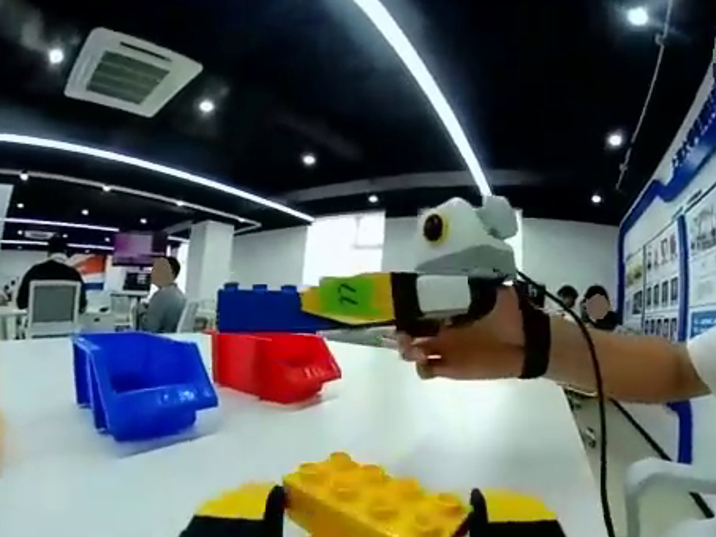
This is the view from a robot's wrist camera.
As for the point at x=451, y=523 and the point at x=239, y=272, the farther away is the point at x=239, y=272.
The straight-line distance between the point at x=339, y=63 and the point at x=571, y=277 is 4.05 m.
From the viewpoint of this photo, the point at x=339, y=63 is 2.43 m away.
